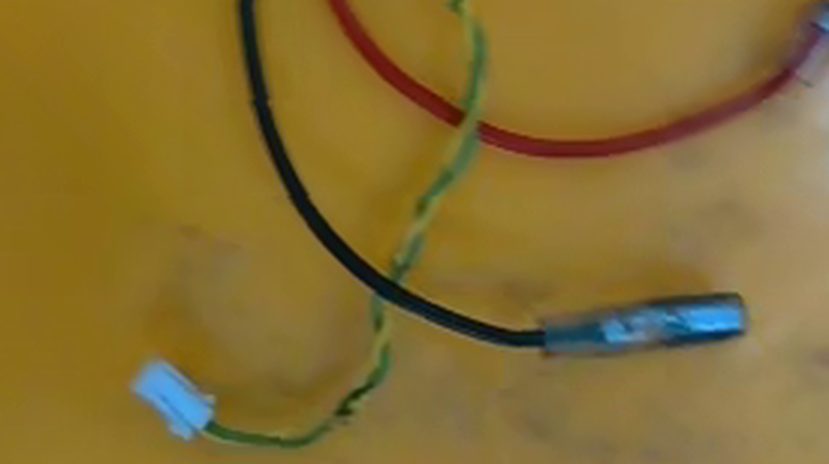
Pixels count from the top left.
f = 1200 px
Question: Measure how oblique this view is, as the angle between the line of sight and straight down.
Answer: About 20 deg

